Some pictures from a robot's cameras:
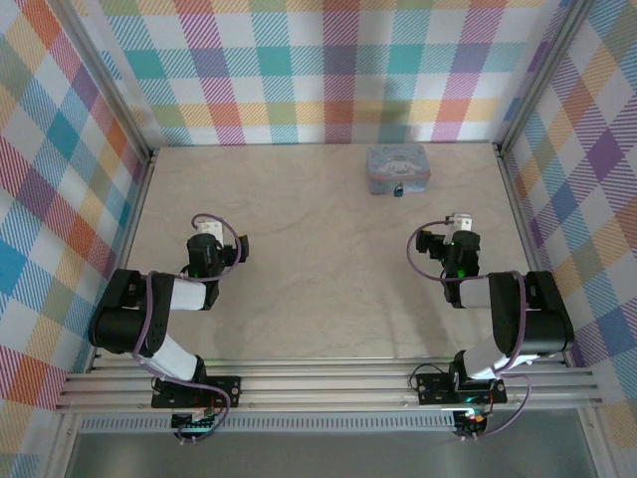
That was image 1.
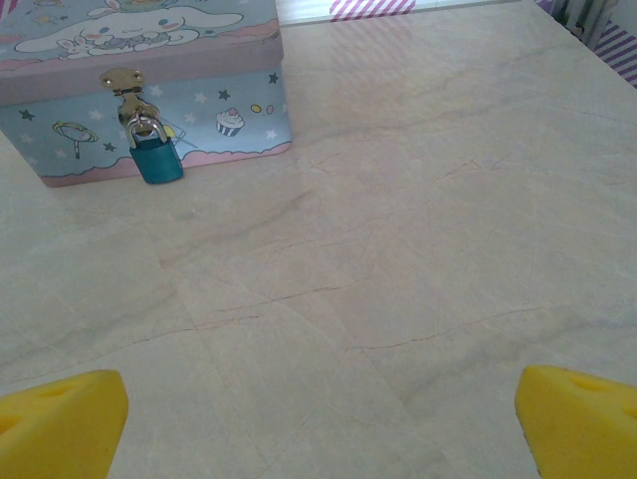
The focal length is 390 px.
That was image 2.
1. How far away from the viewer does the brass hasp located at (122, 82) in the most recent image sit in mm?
210 mm
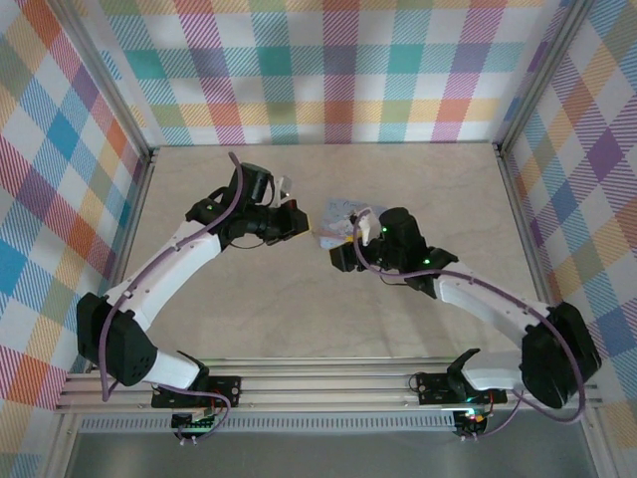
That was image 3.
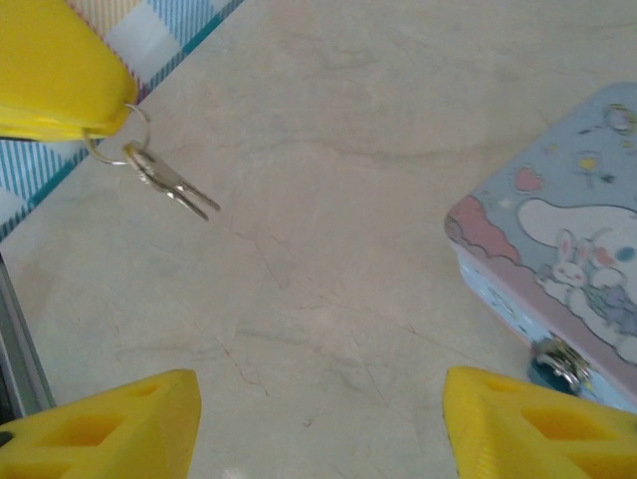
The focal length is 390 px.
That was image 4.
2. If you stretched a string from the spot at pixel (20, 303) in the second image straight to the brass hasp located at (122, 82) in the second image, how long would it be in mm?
127 mm
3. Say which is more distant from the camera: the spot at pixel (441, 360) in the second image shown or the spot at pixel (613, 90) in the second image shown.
The spot at pixel (613, 90) in the second image shown
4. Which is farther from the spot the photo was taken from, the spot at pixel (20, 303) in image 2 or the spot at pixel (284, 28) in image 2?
The spot at pixel (284, 28) in image 2
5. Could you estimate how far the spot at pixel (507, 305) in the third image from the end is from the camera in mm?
178 mm
